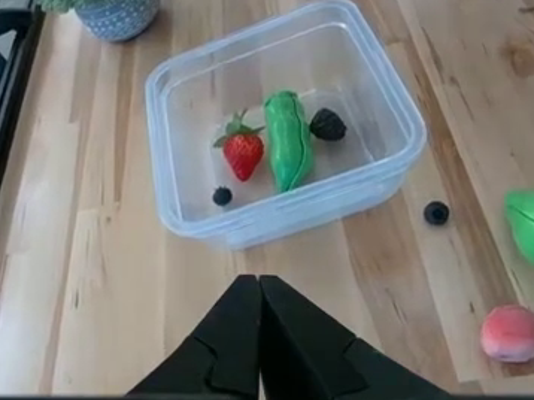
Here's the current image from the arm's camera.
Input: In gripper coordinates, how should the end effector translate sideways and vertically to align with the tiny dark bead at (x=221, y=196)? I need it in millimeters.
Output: 11 mm to the left; 56 mm down
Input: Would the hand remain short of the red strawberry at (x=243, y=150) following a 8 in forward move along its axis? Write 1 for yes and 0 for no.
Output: 1
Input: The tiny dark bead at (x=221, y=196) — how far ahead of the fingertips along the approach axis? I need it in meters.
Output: 0.255 m
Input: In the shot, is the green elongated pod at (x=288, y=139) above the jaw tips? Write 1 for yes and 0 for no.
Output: 1
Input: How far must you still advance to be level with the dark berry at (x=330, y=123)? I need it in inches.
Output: 10.5 in
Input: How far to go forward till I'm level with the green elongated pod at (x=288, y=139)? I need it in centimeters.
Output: 25.2 cm
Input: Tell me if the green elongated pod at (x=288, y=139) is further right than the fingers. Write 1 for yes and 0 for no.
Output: 1
